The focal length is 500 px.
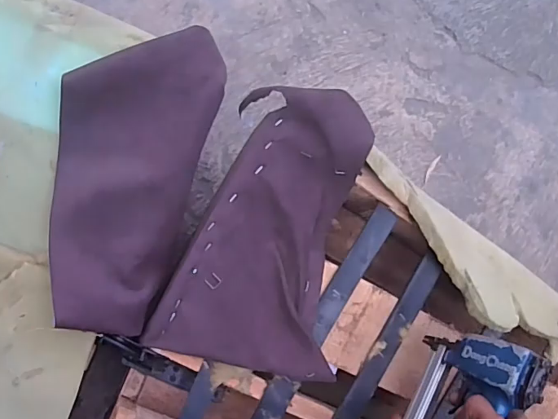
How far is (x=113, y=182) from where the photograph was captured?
0.441m

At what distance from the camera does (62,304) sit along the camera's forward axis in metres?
0.409

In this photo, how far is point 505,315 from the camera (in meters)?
0.515

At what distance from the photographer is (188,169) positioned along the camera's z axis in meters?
0.483

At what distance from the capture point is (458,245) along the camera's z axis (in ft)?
1.643

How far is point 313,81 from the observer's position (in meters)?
0.722

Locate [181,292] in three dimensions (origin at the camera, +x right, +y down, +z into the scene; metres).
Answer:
(-0.094, 0.078, 0.475)

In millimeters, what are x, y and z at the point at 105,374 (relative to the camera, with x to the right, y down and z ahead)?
(-223, 199, 581)

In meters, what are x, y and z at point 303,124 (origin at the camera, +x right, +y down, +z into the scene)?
(0.023, -0.083, 0.481)

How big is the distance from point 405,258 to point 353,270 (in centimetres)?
13.9

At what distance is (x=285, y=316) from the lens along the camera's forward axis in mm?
492

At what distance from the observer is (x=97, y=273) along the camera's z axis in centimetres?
43.6

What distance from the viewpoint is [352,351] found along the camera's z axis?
0.520 metres
